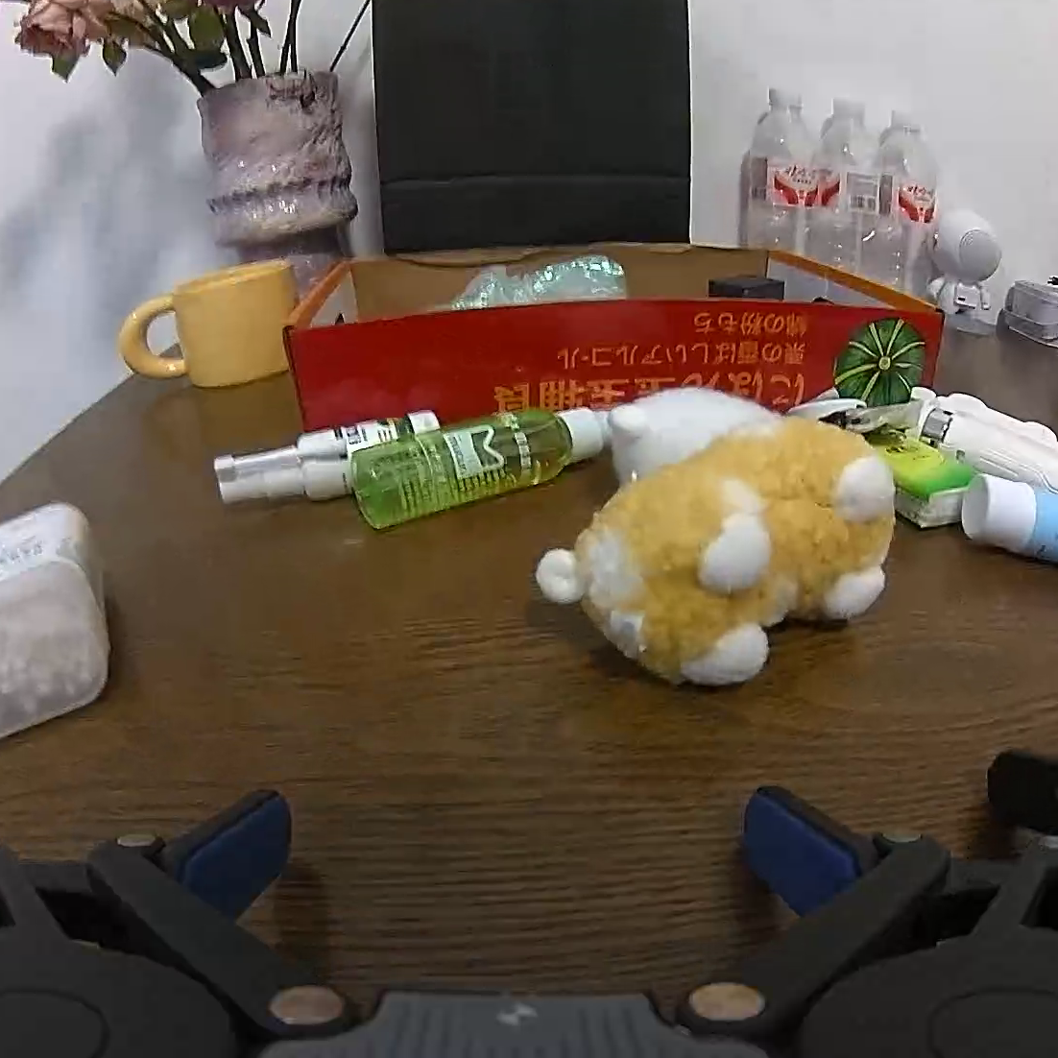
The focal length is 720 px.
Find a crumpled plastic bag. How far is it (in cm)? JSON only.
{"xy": [542, 280], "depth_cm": 43.6}
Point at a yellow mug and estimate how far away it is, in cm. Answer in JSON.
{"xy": [221, 324], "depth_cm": 43.8}
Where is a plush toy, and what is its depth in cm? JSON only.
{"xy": [730, 549], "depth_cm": 16.9}
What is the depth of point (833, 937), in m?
0.069
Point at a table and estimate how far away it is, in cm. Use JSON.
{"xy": [432, 741], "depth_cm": 18.3}
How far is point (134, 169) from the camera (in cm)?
54.9
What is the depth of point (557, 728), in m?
0.186
